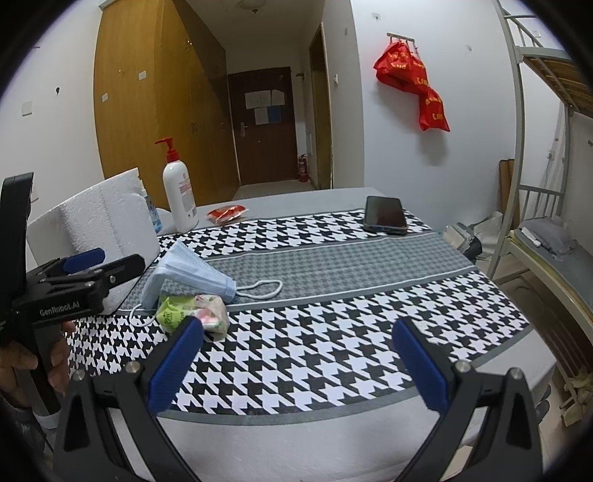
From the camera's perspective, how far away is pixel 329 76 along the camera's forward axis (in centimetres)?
154.3

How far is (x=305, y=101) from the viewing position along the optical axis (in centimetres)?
287.7

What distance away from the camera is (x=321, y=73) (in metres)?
2.021

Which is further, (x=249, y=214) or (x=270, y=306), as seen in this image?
(x=249, y=214)

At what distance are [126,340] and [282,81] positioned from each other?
3.984m

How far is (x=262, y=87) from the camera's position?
296.8 centimetres

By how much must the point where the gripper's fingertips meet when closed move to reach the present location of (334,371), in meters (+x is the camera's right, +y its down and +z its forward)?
(0.029, 0.059, 0.034)

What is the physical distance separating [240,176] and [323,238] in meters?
3.755

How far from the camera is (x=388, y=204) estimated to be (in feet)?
1.412

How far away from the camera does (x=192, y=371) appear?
16.6cm

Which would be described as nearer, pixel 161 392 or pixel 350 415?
pixel 161 392

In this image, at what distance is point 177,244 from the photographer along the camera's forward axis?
0.219 m

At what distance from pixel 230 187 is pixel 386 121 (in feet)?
8.060

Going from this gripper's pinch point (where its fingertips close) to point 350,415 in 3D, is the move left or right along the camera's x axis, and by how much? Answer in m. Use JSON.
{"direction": "right", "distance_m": 0.037}

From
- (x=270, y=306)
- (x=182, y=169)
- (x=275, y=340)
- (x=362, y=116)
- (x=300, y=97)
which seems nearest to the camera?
(x=275, y=340)

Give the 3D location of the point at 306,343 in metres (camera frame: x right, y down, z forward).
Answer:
(0.008, 0.081, 0.190)

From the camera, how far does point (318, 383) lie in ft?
0.508

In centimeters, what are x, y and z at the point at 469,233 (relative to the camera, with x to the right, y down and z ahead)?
(120.6, -13.3, 125.3)

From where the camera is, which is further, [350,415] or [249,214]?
[249,214]

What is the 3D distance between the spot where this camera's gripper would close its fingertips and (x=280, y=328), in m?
0.088

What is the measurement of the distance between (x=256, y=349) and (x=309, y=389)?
0.201ft

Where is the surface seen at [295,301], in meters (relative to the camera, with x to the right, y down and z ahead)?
(-0.001, 0.052, 0.239)

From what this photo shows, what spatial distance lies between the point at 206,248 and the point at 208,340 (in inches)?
7.85

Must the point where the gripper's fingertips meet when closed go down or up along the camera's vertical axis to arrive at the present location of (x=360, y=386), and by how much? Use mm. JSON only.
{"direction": "down", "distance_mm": 66}

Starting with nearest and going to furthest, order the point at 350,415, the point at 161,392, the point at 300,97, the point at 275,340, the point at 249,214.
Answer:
the point at 161,392 → the point at 350,415 → the point at 275,340 → the point at 249,214 → the point at 300,97

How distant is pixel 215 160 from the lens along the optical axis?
2.392 meters

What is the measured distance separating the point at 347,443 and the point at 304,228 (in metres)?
0.329
